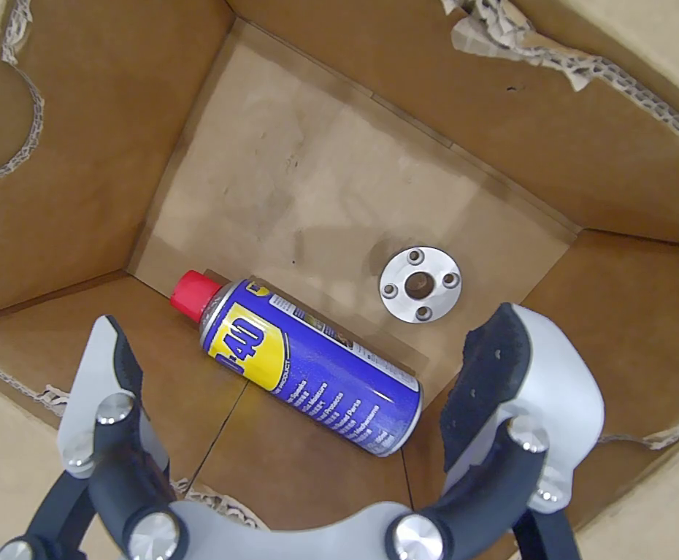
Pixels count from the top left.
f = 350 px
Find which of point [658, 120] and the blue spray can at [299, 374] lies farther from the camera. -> The blue spray can at [299, 374].
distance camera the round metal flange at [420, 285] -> 10.0 inches.
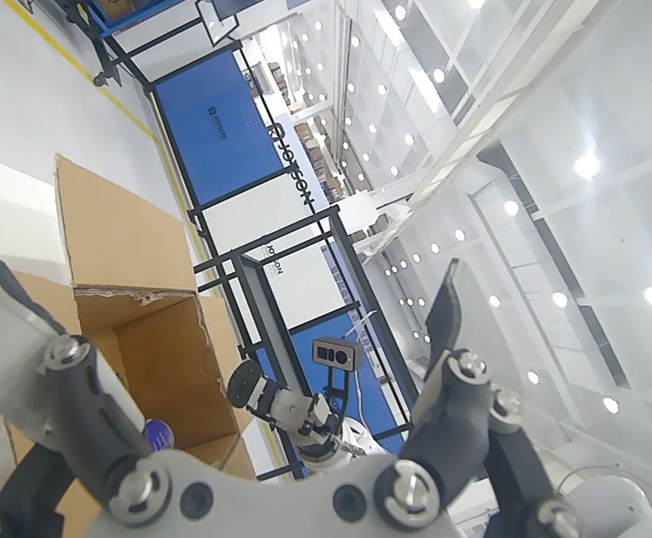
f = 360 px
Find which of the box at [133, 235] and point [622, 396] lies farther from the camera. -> Point [622, 396].
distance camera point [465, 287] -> 4.4 inches.
